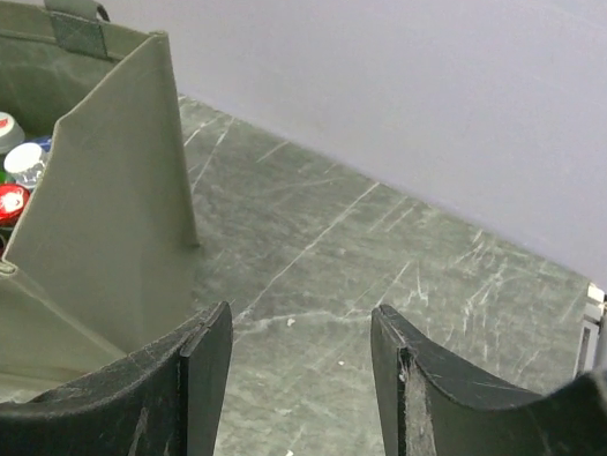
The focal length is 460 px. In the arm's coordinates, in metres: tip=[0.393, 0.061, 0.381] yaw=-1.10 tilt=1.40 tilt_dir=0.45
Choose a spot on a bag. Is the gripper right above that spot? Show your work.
Bag: at (104, 224)
Going straight down, the gripper lands at: (274, 449)
Error right in the picture ~ -0.135 m
Error up in the picture ~ 0.119 m
Picture right, in the arm's axes = (cos(yaw), sin(yaw)) = (cos(-1.10), sin(-1.10)) = (0.454, -0.891)
Picture up, in the arm's axes = (-sin(yaw), cos(yaw)) = (0.891, 0.454)
Move = error right * picture right + error up * picture up = -0.135 * (0.454, -0.891) + 0.119 * (0.891, 0.454) = (0.045, 0.174) m
Target = tip + move = (0.393, 0.061) + (0.045, 0.174) = (0.438, 0.235) m
Length of the move = sqrt(0.045**2 + 0.174**2) = 0.180 m
Lined up (within 0.02 m)? 0.180 >= 0.02, so no
